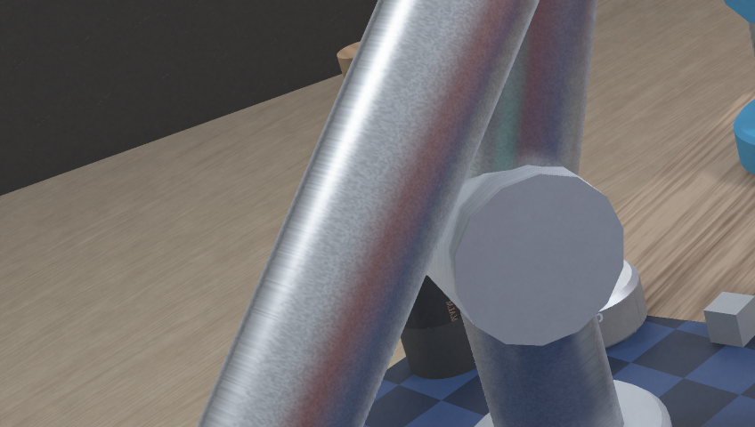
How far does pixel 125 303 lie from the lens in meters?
3.777

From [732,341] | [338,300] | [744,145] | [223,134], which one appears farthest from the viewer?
[223,134]

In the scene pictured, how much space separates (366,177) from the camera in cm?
78.6

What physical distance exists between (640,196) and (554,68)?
18.53 inches

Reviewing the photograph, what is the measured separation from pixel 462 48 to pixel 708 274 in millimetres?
435

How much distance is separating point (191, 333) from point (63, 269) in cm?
64.4

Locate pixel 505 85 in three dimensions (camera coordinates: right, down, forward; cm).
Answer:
(6.5, -6.5, 86.1)

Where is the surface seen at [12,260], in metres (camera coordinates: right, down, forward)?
(-0.909, 0.117, 4.210)

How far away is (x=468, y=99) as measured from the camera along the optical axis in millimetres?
800

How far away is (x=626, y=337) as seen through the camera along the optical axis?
3.652 feet

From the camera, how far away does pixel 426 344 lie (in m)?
1.132

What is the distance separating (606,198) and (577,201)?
1.7cm

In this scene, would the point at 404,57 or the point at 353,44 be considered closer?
the point at 404,57

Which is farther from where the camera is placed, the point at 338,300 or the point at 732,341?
the point at 732,341

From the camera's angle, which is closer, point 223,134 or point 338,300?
point 338,300

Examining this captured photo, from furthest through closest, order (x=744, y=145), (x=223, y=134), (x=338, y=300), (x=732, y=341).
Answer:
(x=223, y=134) > (x=744, y=145) > (x=732, y=341) > (x=338, y=300)

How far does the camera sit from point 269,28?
4710 mm

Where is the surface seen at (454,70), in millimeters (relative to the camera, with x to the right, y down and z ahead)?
(36, -67, 795)

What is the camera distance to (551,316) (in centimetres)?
88.7

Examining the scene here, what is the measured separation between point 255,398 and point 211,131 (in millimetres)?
3932

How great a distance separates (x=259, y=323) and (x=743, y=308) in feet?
1.313

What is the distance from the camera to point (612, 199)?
3564 millimetres

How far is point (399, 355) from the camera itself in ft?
10.522
